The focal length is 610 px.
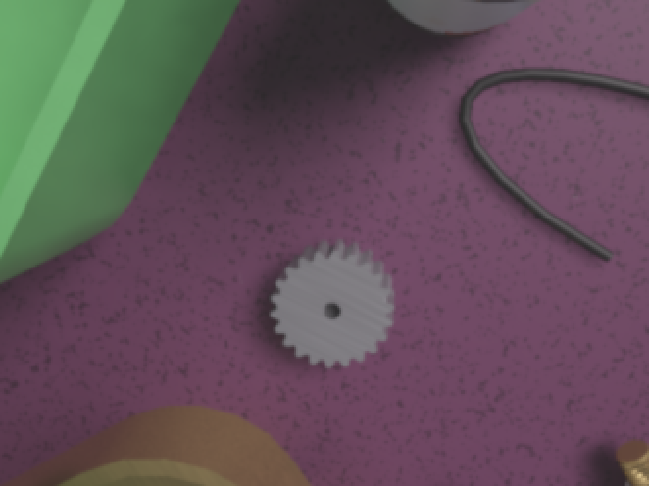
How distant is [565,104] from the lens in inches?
8.54

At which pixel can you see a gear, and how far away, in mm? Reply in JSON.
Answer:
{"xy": [340, 287], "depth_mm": 222}

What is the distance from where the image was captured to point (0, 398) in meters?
0.269

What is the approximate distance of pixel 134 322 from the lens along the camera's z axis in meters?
0.254

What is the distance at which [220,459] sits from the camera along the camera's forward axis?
0.229 metres

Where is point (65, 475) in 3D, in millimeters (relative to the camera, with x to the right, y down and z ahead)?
(-97, 89, 236)

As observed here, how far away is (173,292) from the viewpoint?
249 millimetres

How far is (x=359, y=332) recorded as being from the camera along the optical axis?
22.5 cm

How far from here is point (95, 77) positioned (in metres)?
0.154

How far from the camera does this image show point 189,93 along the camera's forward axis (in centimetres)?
23.0
